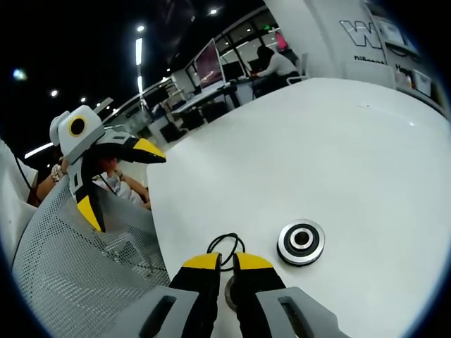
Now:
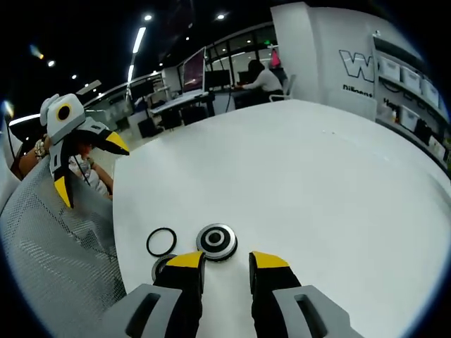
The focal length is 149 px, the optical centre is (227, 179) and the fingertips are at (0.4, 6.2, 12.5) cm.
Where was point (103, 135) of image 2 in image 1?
[130, 144]
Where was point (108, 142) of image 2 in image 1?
[136, 151]
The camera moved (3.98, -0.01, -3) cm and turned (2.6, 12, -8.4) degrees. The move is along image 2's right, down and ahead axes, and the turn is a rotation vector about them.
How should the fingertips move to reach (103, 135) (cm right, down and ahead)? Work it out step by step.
Match in image 1: (130, 144)
Lens distortion: too large to triangulate
Estimated depth: about 16.3 cm
Right of the camera: about -19.0 cm
Down from the camera: about -6.7 cm
Offset = (right, down, depth) - fingertips = (-19.0, -6.7, 16.3) - (0.4, 6.2, 12.5) = (-19.4, -12.9, 3.8) cm
Between the fingers? no
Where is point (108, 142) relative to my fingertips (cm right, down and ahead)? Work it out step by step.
Match in image 1: (136, 151)
Lens distortion: too large to triangulate
Estimated depth: about 16.4 cm
Right of the camera: about -17.7 cm
Down from the camera: about -5.5 cm
Offset = (right, down, depth) - fingertips = (-17.7, -5.5, 16.4) - (0.4, 6.2, 12.5) = (-18.1, -11.7, 3.9) cm
Between the fingers? no
